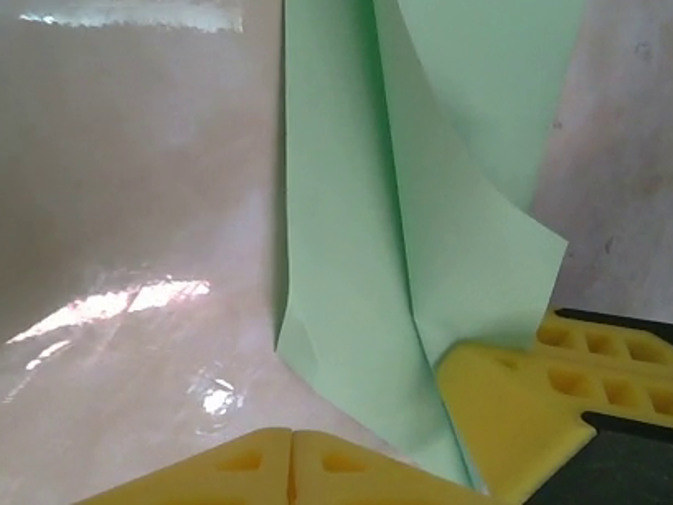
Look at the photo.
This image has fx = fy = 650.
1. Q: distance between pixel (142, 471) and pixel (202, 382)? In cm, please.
2.1 cm.
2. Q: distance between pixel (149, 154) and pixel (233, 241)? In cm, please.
2.6 cm.
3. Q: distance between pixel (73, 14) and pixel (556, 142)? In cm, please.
15.1 cm.
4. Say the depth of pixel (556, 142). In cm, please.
19.9 cm.
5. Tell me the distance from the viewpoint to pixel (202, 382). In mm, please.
132 mm.
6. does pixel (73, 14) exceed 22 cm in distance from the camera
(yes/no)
No.
